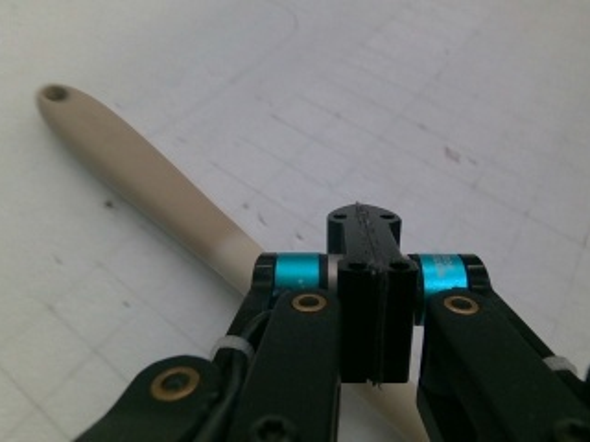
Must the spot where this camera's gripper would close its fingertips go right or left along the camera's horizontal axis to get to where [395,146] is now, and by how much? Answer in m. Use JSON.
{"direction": "right", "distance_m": 0.029}

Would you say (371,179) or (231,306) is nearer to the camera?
(231,306)

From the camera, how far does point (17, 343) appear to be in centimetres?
13.0

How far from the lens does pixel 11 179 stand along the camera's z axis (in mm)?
167

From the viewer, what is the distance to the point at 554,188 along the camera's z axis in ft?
0.55

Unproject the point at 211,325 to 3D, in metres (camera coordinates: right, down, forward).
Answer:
(-0.027, 0.034, 0.133)

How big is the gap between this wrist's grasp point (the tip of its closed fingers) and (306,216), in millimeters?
48

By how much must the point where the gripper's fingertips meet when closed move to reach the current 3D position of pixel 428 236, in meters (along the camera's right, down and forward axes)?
(0.035, -0.001, 0.040)

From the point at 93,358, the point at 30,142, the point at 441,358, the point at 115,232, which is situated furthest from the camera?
the point at 30,142

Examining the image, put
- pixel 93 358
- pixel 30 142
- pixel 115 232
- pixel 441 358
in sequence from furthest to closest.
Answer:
pixel 30 142
pixel 115 232
pixel 93 358
pixel 441 358

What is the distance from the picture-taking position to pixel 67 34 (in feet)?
0.74

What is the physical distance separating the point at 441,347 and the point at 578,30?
0.905 feet

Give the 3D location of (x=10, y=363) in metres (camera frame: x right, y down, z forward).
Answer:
(-0.086, 0.044, 0.127)

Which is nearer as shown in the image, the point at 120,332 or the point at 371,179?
the point at 120,332

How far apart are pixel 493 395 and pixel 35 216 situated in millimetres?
166

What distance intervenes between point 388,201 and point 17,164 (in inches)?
6.04

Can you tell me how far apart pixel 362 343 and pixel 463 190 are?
11.3 centimetres

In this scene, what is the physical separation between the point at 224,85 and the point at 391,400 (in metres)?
0.17

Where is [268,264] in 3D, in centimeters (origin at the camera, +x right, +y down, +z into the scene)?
(-0.5, 0.9, 8.5)

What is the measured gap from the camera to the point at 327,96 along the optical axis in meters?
0.20

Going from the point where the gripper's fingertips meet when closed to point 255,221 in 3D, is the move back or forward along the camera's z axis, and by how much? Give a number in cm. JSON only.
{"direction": "forward", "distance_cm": 4.4}

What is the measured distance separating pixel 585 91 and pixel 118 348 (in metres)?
0.25

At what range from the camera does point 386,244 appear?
0.09 m

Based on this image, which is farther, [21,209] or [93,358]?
[21,209]

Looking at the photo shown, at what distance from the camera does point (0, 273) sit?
5.67 inches

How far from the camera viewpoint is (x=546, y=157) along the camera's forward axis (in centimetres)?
17.8

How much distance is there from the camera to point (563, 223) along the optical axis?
0.515 ft
